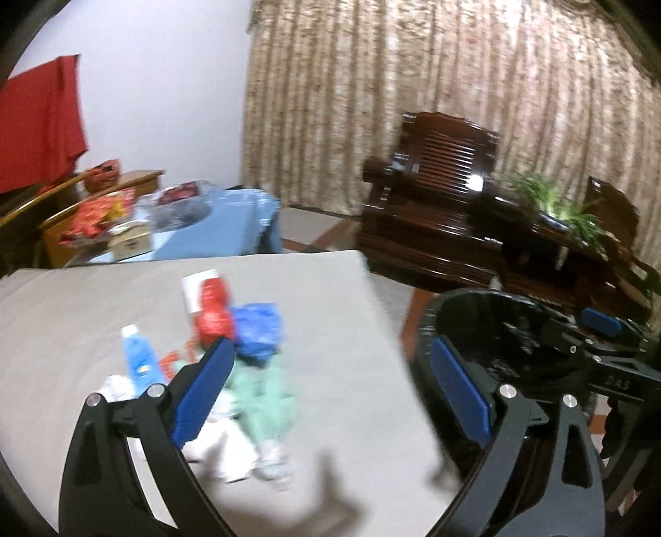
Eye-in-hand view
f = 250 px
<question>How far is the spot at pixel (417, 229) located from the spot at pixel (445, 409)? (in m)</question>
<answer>1.094 meters</answer>
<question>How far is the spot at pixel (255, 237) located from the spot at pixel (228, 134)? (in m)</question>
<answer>1.900 meters</answer>
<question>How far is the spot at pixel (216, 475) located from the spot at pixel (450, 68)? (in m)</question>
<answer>2.241 meters</answer>
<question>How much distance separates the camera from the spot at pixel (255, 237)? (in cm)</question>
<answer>77.8 centimeters</answer>
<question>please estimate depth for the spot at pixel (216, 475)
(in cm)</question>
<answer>14.7 centimeters</answer>
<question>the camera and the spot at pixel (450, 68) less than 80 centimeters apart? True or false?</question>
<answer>false</answer>
